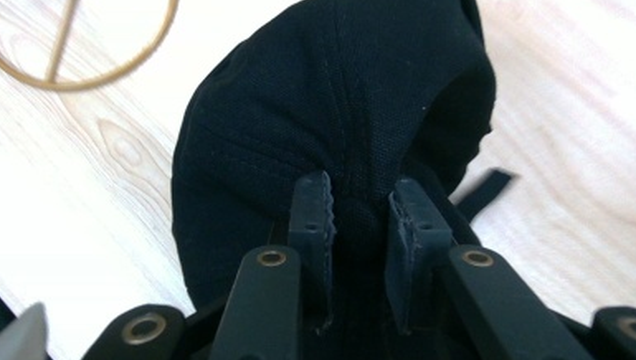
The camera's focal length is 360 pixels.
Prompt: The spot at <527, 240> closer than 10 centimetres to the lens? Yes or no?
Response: no

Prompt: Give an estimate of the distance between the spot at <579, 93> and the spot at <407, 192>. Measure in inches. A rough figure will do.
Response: 10 inches

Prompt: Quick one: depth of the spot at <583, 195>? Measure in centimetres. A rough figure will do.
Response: 25 centimetres

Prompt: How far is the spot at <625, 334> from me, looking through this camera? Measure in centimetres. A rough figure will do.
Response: 5 centimetres

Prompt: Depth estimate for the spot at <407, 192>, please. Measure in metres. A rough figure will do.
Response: 0.10 metres

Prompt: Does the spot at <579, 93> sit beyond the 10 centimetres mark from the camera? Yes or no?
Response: yes

